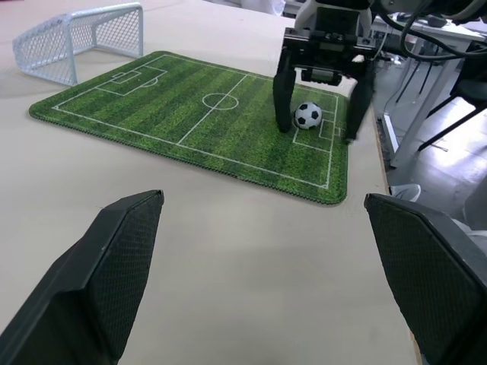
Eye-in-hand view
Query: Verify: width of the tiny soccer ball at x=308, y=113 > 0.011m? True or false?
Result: True.
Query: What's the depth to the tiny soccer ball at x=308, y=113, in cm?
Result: 25cm.
